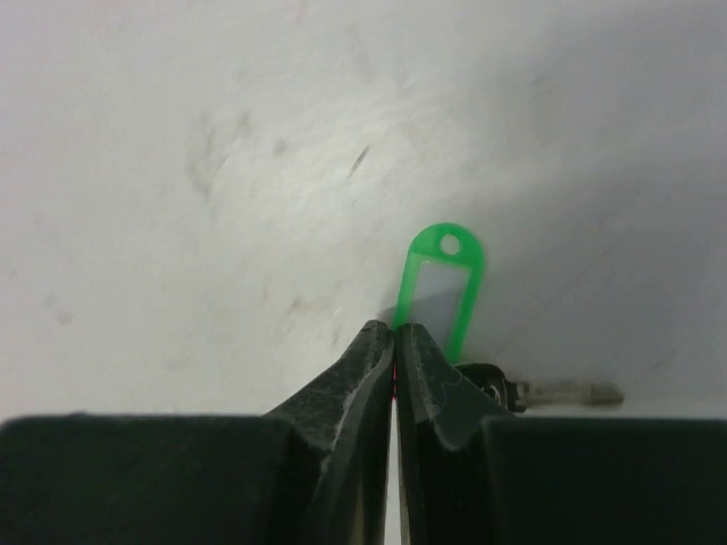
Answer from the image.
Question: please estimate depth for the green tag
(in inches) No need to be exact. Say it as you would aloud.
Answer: Five inches.

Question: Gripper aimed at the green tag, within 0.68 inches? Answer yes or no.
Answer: No.

